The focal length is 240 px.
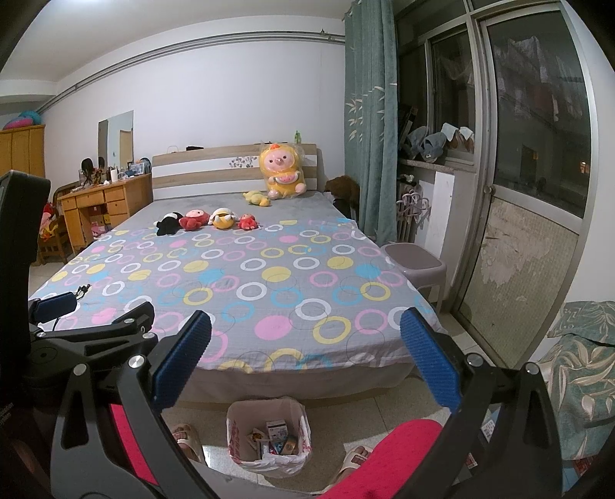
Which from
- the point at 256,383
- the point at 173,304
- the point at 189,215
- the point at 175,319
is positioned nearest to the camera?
the point at 256,383

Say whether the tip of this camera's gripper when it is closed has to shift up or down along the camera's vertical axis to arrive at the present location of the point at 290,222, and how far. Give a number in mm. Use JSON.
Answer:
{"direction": "up", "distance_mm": 188}

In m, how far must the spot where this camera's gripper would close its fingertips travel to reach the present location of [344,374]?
0.539

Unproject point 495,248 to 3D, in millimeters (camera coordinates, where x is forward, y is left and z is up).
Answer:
(952, -976, -9)

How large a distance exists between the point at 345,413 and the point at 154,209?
2143 mm

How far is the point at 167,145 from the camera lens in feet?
6.711

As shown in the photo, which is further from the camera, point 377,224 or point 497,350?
point 377,224

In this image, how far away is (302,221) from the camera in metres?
1.475

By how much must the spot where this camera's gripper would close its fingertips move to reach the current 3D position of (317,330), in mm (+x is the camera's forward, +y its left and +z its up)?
(477, -24, -189)

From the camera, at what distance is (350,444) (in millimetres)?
620

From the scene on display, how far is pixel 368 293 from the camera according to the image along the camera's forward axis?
2.507 ft

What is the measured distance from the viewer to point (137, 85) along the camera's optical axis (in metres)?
1.689

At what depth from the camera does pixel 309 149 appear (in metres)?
2.232

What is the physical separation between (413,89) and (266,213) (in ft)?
4.840

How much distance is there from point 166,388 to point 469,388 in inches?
4.68

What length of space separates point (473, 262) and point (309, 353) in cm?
113.2

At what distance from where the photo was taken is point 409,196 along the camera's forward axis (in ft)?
4.371

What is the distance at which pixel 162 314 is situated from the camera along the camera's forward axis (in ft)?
2.029

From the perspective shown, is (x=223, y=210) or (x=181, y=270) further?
(x=223, y=210)

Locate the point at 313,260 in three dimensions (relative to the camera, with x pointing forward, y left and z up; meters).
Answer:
(0.998, -0.022, -0.057)

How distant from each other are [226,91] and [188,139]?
63.4cm

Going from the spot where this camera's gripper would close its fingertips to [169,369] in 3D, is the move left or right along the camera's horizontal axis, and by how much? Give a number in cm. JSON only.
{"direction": "left", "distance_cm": 5.8}

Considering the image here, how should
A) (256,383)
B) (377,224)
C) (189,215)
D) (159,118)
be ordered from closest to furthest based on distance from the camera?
(256,383) → (189,215) → (377,224) → (159,118)

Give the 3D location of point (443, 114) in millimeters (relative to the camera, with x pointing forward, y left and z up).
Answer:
(1221, -913, 887)

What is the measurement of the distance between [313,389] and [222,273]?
0.544 m

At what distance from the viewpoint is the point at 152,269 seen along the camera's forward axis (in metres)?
0.881

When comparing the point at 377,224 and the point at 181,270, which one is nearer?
the point at 181,270
